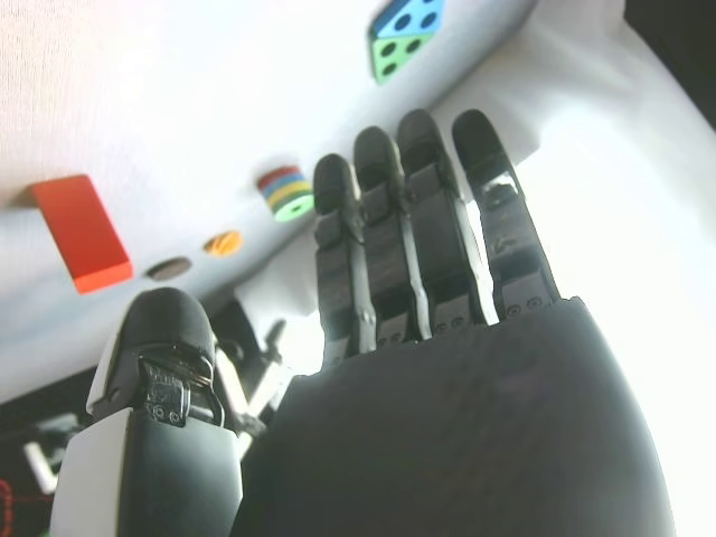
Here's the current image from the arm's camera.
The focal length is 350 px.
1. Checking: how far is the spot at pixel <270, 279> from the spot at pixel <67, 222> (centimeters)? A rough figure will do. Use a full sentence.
The spot at pixel <270, 279> and the spot at pixel <67, 222> sit about 52 centimetres from each other.
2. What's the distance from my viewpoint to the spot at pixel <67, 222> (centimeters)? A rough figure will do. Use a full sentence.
From the lens, the spot at pixel <67, 222> is about 20 centimetres away.
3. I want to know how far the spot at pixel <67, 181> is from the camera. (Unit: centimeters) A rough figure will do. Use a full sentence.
In camera coordinates, the spot at pixel <67, 181> has a depth of 21 centimetres.
